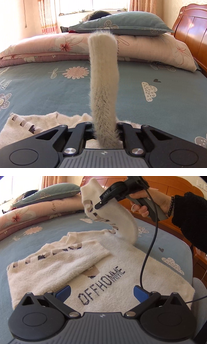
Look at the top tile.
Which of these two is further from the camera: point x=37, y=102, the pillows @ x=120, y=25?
It's the pillows @ x=120, y=25.

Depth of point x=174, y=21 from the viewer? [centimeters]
Close to 130.4 centimeters.

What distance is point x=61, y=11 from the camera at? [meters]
Roughly 1.976 meters.

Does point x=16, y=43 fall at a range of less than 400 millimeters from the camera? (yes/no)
No

